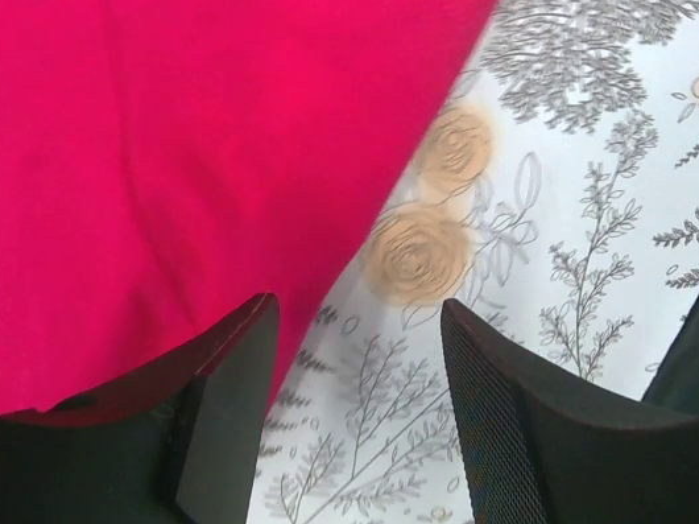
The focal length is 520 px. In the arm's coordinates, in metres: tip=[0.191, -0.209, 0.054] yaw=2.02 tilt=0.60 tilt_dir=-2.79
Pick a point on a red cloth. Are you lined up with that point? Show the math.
Red cloth: at (193, 107)
Spot straight below the gripper: (349, 262)
Error right in the image ≈ -0.050 m
Error up in the image ≈ 0.054 m
Image right, in the arm's axes = (cos(yaw), sin(yaw)) = (cos(2.02), sin(2.02)) = (-0.434, 0.901)
Image up, in the arm's axes = (-sin(yaw), cos(yaw)) = (-0.901, -0.434)
Move = error right × image right + error up × image up = -0.050 × (-0.434, 0.901) + 0.054 × (-0.901, -0.434) = (-0.027, -0.068) m
New position = tip + move = (0.191, -0.209) + (-0.027, -0.068) = (0.164, -0.277) m
Length of the move = √((-0.027)² + (-0.068)²) = 0.073 m
Lined up (within 0.02 m)? 0.073 ≥ 0.02, so no
